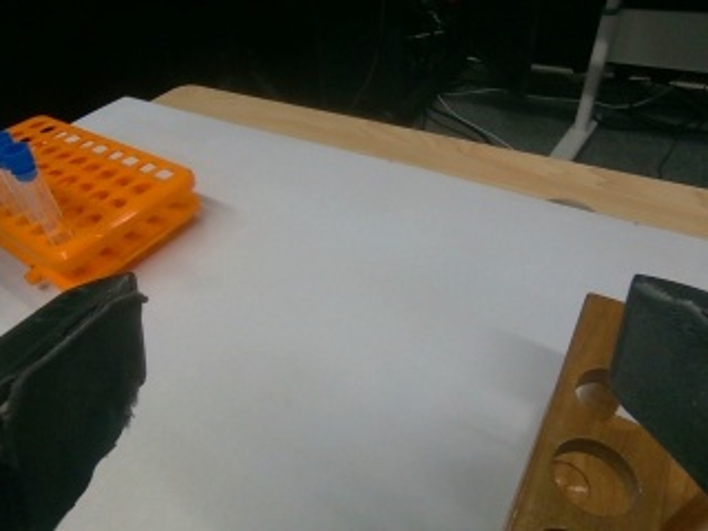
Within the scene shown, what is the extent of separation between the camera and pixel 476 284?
0.320 meters

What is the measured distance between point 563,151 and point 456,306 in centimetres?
141.9

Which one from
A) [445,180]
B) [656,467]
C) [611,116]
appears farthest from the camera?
[611,116]

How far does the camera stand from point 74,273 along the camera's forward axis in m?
0.318

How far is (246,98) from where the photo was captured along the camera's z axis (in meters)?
0.618

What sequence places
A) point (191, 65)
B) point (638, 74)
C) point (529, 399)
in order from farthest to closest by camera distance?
point (638, 74), point (191, 65), point (529, 399)

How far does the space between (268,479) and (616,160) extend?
1.602 metres

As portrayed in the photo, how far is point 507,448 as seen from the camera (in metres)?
0.237

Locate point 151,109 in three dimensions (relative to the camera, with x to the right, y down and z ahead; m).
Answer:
(-0.247, -0.190, 0.571)

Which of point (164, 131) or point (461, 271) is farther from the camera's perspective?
point (164, 131)

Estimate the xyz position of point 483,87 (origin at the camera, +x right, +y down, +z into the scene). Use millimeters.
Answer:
(527, -729, 1995)

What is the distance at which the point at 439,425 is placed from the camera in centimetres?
24.8

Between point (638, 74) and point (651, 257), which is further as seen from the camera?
point (638, 74)

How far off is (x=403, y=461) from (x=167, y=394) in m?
0.138

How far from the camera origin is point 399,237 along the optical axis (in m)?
0.360

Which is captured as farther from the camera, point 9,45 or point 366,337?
point 9,45

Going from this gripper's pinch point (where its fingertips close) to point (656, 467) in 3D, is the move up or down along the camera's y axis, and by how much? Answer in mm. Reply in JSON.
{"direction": "down", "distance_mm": 52}

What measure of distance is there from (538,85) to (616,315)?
6.691 ft

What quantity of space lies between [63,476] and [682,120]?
2024 millimetres

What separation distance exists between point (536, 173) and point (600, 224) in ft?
0.346

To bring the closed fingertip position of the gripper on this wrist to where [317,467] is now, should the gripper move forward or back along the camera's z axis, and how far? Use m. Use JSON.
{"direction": "forward", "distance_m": 0.122}

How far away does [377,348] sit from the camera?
11.30 inches

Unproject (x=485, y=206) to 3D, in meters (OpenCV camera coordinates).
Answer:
(0.102, -0.046, 0.380)

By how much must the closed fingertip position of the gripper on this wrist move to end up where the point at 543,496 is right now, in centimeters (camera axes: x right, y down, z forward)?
(5.1, 5.9, 2.6)

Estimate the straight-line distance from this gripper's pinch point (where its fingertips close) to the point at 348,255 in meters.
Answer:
0.238

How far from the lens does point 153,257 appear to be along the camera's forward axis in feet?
1.195

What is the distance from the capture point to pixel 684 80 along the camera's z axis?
1.775 m
